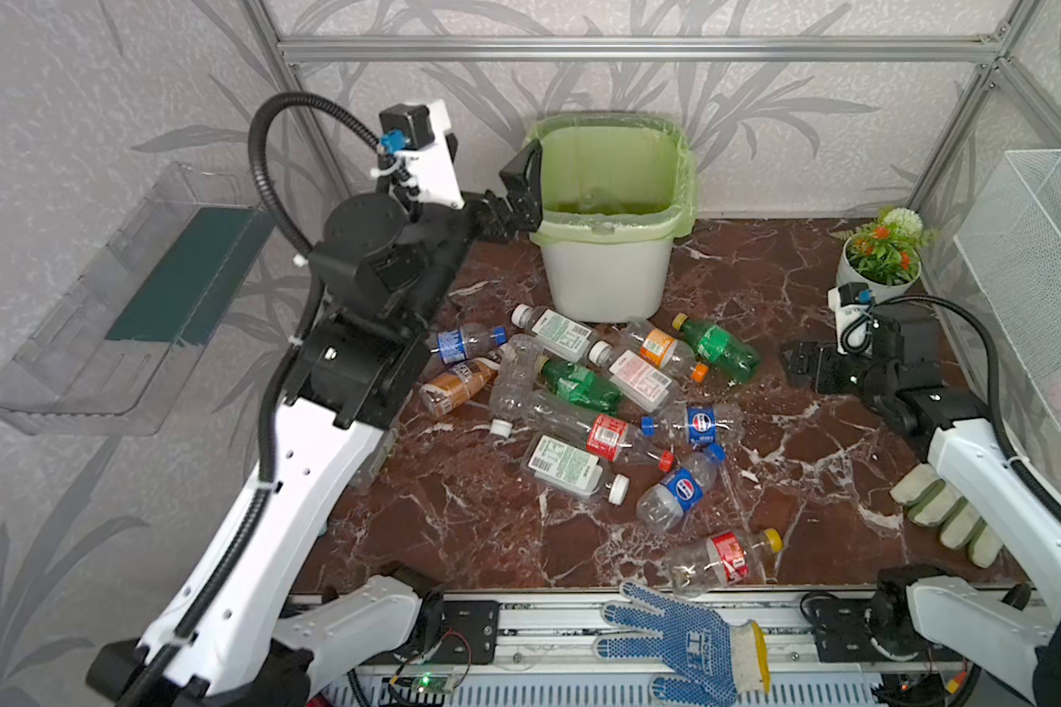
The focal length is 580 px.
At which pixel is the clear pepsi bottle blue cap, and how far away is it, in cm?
(679, 493), 81.9 cm
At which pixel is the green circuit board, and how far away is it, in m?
(426, 682), 0.720 m
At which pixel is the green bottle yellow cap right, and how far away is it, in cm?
(736, 360), 96.1 cm
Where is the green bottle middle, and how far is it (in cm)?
(579, 385), 94.7 cm
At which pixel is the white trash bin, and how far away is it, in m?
(588, 282), 0.993 m
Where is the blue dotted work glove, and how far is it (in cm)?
(723, 659), 72.5 cm
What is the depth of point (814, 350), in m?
0.760
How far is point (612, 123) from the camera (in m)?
0.982
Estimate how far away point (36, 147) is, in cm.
58.3
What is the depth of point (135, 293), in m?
0.696
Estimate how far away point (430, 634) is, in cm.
66.8
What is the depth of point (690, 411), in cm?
89.2
